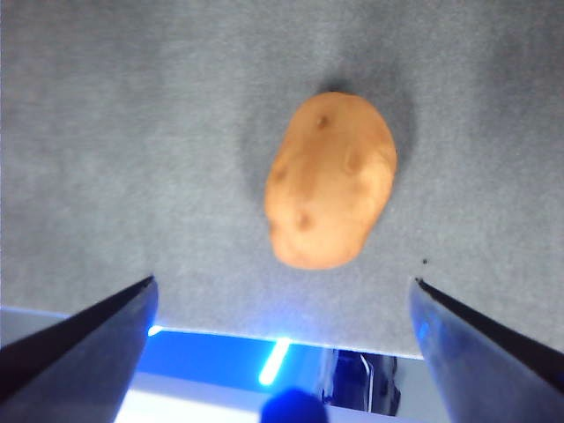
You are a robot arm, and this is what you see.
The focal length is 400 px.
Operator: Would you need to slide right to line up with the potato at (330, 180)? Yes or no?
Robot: yes
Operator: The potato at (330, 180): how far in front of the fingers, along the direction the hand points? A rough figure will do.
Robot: 6 centimeters
